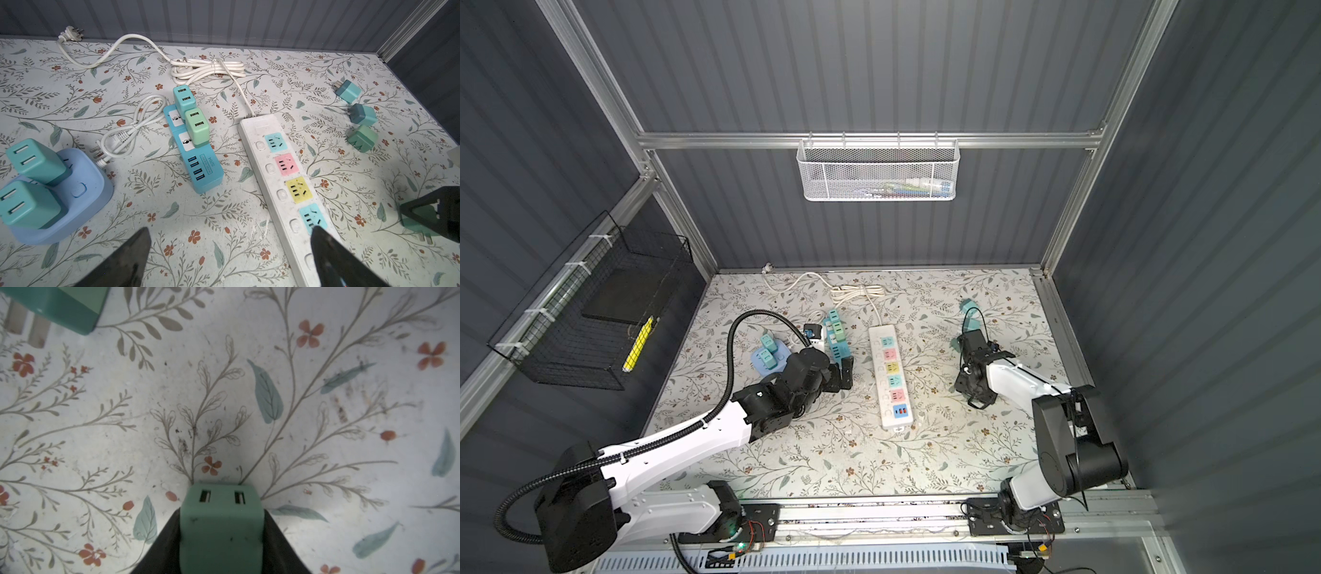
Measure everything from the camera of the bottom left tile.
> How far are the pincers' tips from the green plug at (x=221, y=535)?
My estimate: 2.0 cm.
